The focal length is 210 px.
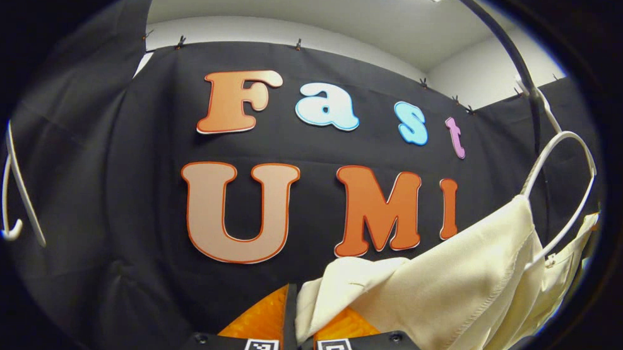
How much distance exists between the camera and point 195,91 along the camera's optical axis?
21.27 inches

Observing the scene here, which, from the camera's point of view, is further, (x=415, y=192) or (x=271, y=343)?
(x=415, y=192)

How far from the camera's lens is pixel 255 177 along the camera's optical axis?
1.673ft

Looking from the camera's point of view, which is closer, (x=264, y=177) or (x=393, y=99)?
(x=264, y=177)

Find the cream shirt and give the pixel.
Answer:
[463,277]

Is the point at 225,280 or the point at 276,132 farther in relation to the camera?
the point at 276,132

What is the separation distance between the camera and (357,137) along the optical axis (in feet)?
2.130

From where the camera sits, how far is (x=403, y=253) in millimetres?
570

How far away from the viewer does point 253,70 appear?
640 millimetres

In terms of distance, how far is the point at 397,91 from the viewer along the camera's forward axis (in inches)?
32.43

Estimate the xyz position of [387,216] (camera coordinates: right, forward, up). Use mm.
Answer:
(236, 579, -141)

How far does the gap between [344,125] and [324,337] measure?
65.3 centimetres

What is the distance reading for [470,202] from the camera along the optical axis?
0.727m

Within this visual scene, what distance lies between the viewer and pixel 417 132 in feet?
2.434

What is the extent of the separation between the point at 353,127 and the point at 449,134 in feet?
1.893

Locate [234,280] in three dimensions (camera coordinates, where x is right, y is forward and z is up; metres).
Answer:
(-0.204, 0.442, -0.318)

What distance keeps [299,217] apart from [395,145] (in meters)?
0.451

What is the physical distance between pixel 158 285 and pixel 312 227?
1.759 feet
